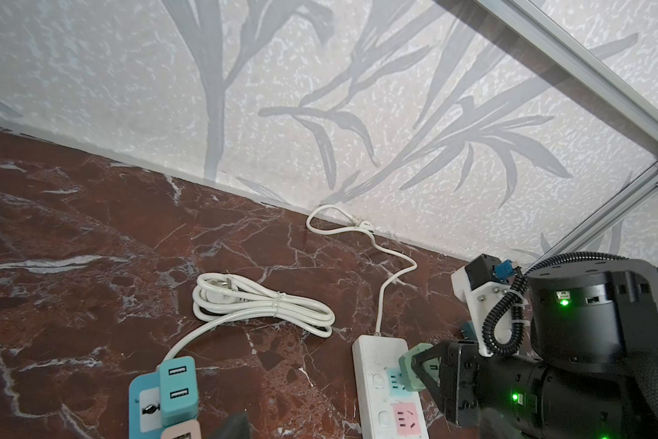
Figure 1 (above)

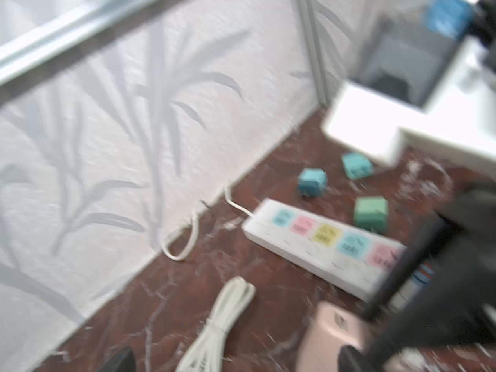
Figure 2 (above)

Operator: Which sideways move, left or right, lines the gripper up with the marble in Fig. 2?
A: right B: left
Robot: B
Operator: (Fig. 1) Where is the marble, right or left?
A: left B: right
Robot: A
